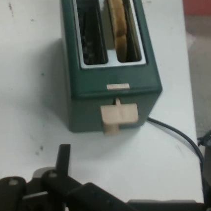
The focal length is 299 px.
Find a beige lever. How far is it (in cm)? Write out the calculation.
Location: (119, 116)
Edges: (102, 120), (137, 106)
Size in pixels = sqrt((137 - 102)^2 + (120 - 106)^2) = 38 px
Real size ≈ 5.4 cm
Depth = focal length * real size / size in pixels = 299 * 5.4 / 38 = 42.5 cm
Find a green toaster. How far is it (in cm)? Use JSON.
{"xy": [109, 74], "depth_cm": 42.2}
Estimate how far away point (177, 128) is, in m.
0.559
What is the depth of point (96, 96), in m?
0.413
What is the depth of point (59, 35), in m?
0.638
